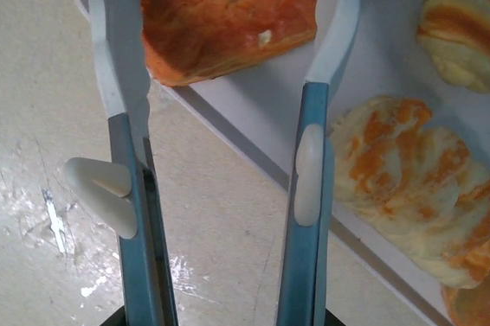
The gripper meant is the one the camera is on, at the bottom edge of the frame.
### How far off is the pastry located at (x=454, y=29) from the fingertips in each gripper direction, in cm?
right 11.1, up 7.3, forward 11.2

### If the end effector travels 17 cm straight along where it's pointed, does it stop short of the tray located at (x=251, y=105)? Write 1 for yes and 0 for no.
0

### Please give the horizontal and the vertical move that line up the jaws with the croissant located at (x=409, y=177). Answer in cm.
right 8.7, up 1.2

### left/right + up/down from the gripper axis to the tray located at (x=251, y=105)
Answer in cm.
right 1.7, up 3.5

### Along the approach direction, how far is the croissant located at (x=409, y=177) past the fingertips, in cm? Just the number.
7.6

